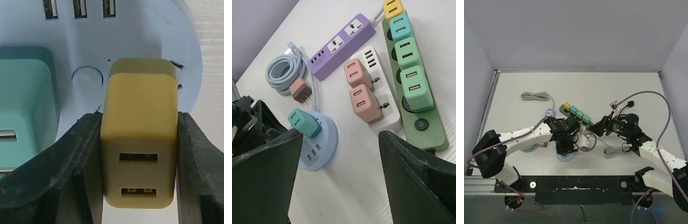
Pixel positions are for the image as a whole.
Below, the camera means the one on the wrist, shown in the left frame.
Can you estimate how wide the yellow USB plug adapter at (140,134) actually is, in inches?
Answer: roughly 1.0 in
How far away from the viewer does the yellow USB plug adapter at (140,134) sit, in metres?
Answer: roughly 0.117 m
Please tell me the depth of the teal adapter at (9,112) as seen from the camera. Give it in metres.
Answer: roughly 0.123 m
